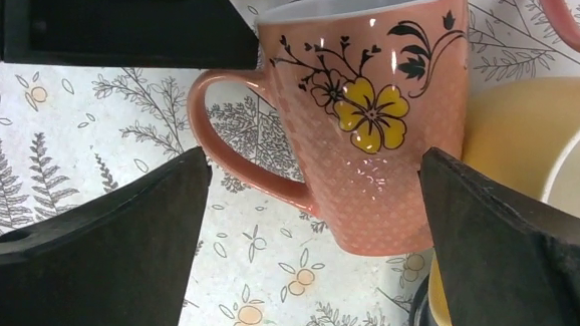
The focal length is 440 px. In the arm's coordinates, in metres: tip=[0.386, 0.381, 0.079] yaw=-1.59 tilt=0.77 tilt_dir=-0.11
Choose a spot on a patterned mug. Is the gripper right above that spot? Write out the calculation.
Patterned mug: at (362, 78)
Spot straight below the gripper: (311, 152)
Offset right in the image ≈ 0.015 m
Offset up in the image ≈ 0.027 m
Image right, in the arm's axes = (cos(yaw), sin(yaw)) = (cos(-1.59), sin(-1.59)) = (-0.019, -1.000)
Image up, in the arm's axes = (-sin(yaw), cos(yaw)) = (1.000, -0.019)
Move = offset right × image right + offset up × image up = 0.015 × (-0.019, -1.000) + 0.027 × (1.000, -0.019) = (0.027, -0.016) m
New position = tip + move = (0.386, 0.381) + (0.027, -0.016) = (0.413, 0.365) m
Length of the move = √(0.027² + (-0.016)²) = 0.031 m
Lined up (within 0.02 m)? 0.031 ≥ 0.02, so no
